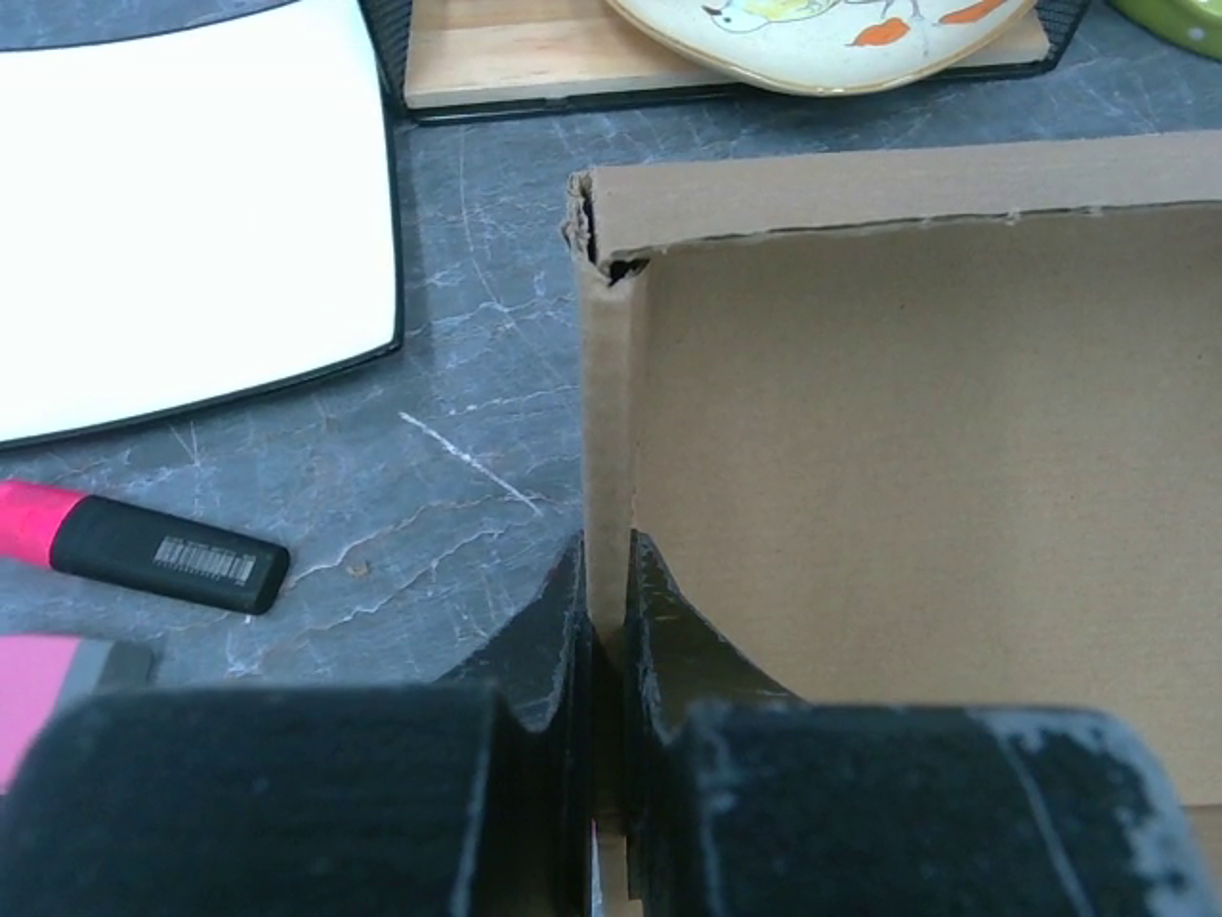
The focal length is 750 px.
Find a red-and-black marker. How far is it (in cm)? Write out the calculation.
Position in the image: (73, 533)
Edge pixels: (130, 588), (148, 510)
Size in the image = √((148 − 130)² + (588 − 510)²) = 80 px
Actual size ≈ 2.6 cm
Depth = focal length × actual size ÷ size in the image = 750 × 2.6 ÷ 80 = 24.4 cm
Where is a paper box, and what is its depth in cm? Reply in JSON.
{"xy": [902, 396], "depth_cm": 15.7}
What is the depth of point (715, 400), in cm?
15.4
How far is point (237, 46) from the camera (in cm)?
34.0
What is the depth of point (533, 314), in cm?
29.2
